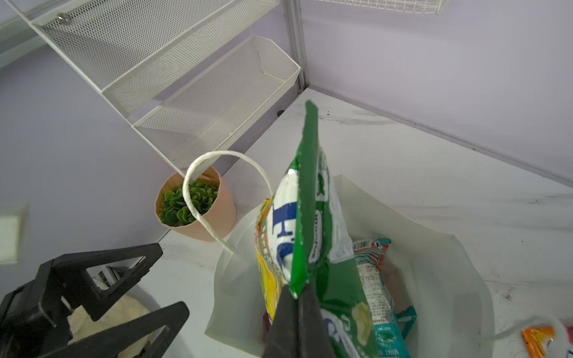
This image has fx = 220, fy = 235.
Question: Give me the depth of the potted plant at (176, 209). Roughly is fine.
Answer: about 17 inches

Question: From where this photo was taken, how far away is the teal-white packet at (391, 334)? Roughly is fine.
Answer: about 9 inches

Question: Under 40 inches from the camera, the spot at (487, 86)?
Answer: yes

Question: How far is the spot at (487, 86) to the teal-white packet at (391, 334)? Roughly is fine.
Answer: about 19 inches

